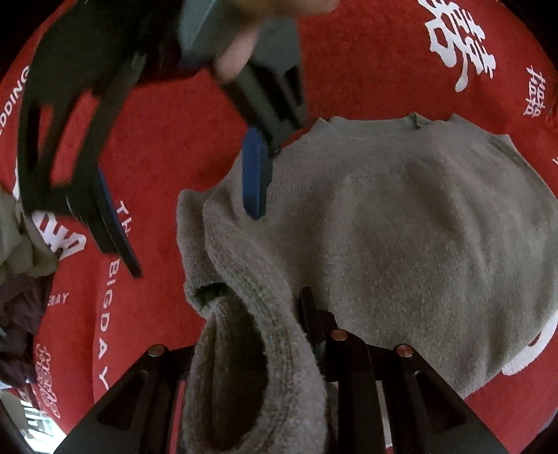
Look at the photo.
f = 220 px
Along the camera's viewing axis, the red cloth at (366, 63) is 17.4 cm out.
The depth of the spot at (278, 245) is 15.9 cm.
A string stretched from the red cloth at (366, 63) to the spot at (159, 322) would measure 37.5 cm.
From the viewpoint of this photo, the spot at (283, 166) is 19.7 cm away.
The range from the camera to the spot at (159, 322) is 19.3 cm.
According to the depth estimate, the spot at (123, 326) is 20.5 cm from the camera.
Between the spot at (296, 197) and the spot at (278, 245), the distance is 4.8 cm.
